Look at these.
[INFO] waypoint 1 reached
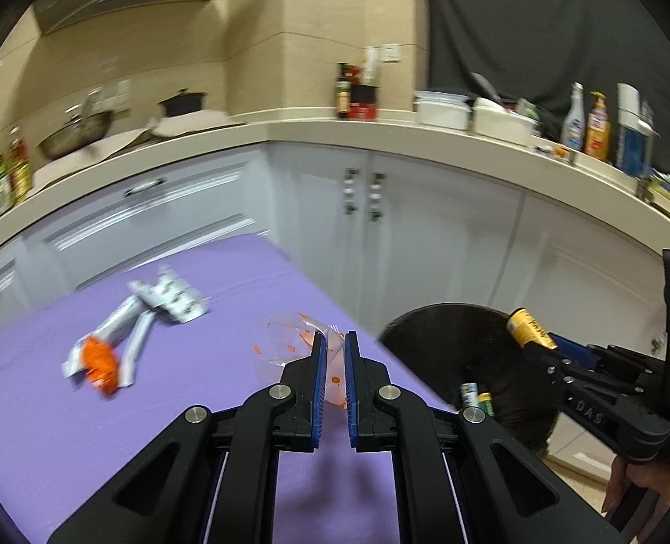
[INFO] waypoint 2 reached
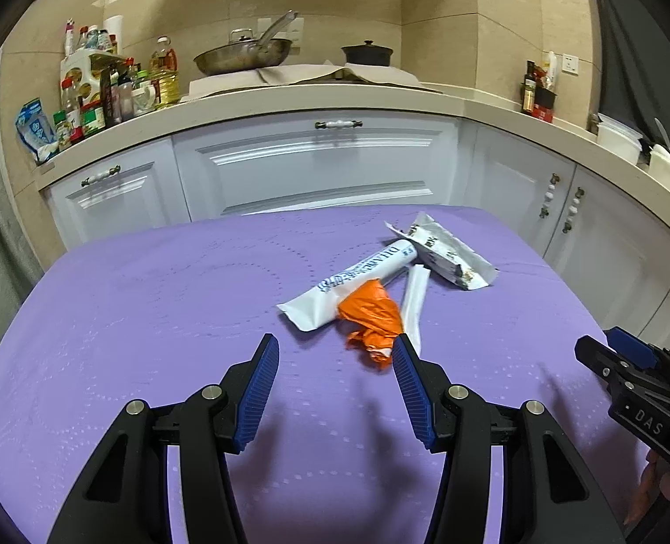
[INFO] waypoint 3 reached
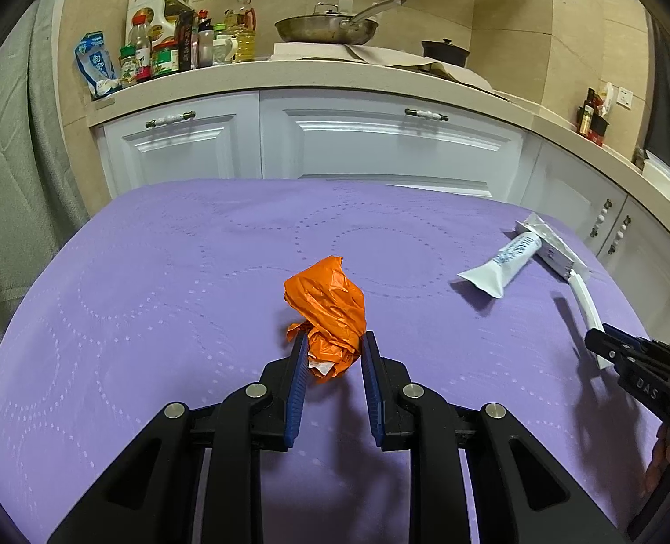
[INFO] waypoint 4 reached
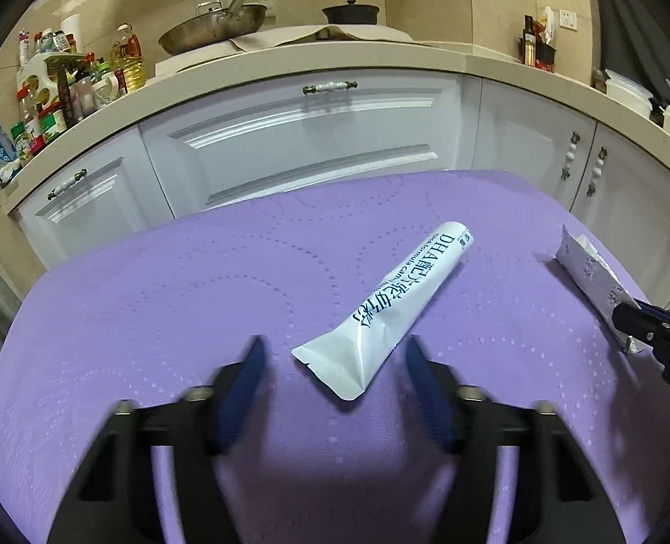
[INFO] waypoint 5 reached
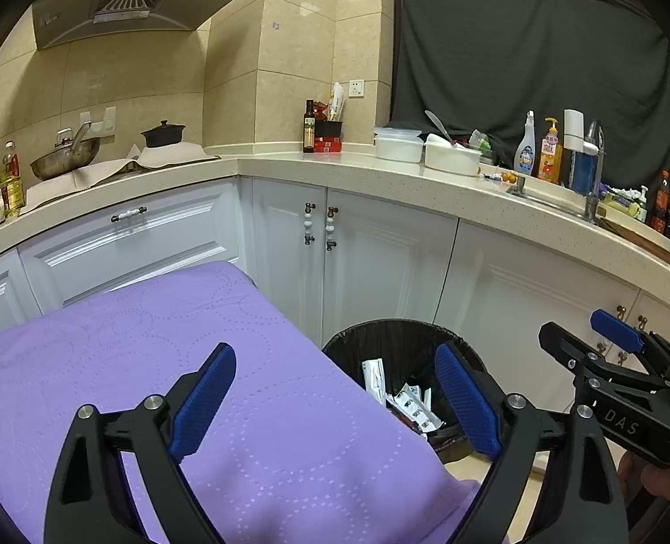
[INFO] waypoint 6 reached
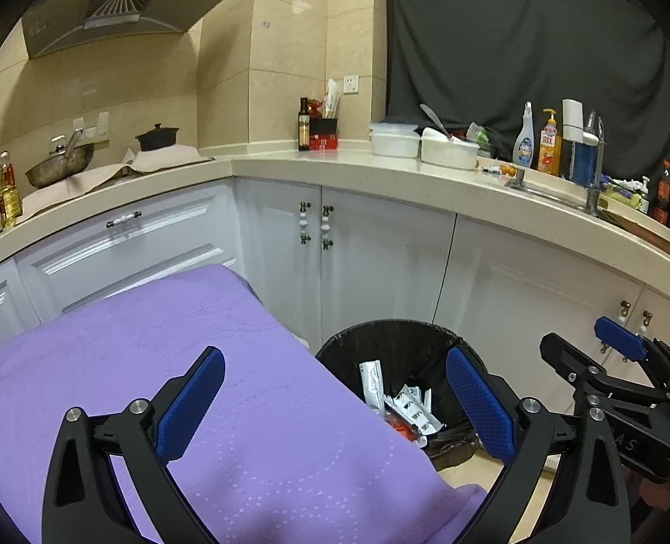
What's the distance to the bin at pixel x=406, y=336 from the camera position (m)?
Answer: Approximately 0.483 meters
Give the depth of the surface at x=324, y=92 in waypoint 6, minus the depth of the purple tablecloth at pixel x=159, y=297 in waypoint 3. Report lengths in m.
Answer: 0.947 meters
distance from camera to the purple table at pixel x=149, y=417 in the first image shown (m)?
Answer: Approximately 0.167 meters
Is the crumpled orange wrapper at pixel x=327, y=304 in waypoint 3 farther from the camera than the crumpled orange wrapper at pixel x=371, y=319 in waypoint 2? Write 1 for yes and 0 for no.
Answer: 0
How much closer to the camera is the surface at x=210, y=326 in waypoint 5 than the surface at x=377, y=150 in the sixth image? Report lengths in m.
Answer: 0.538 meters
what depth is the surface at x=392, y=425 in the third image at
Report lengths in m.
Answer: Approximately 0.067 meters
